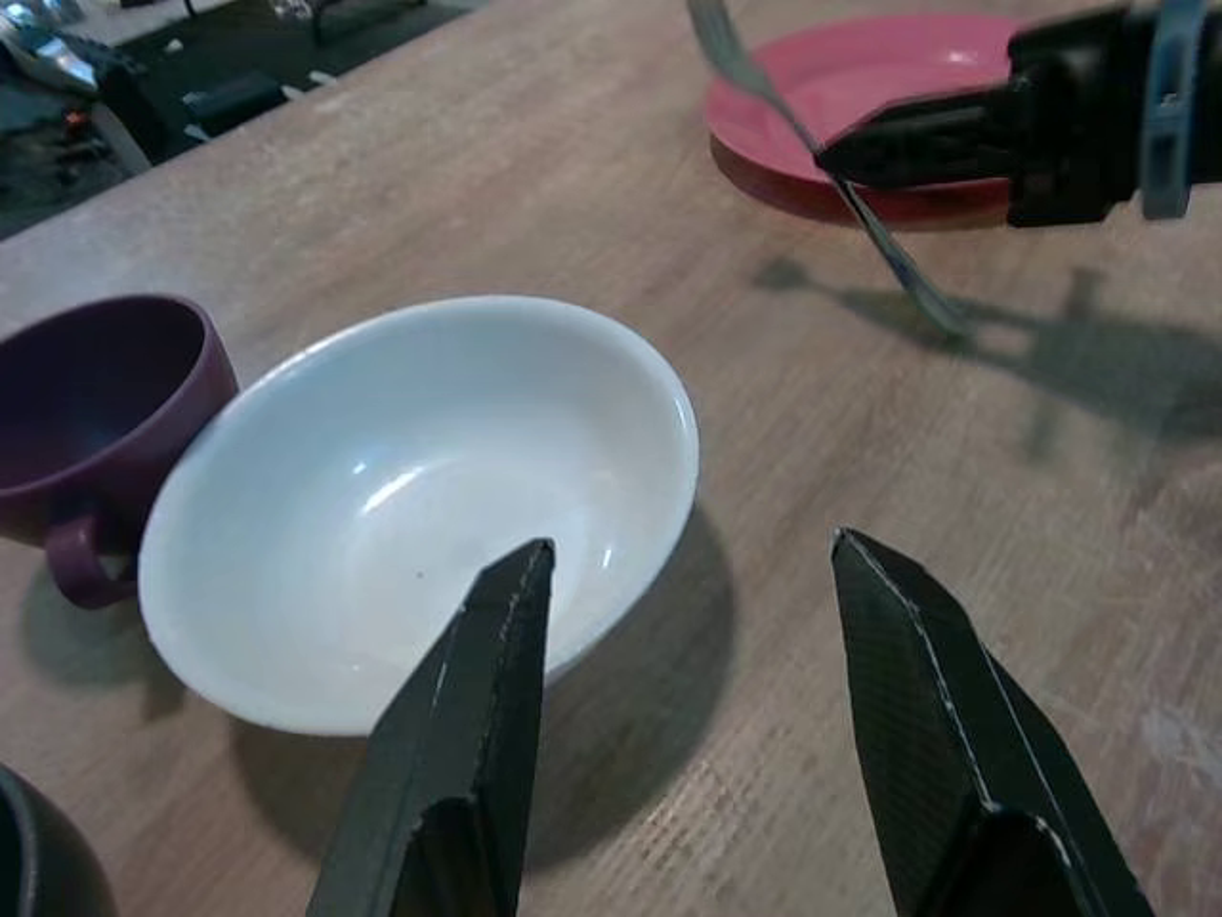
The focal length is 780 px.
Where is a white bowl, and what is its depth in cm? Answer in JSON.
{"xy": [325, 526], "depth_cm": 25.6}
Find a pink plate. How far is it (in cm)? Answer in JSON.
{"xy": [837, 71], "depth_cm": 46.5}
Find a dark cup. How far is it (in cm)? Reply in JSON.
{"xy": [107, 457], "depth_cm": 22.2}
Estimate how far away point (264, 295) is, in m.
0.392
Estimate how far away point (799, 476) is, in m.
0.261
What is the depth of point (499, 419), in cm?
27.4
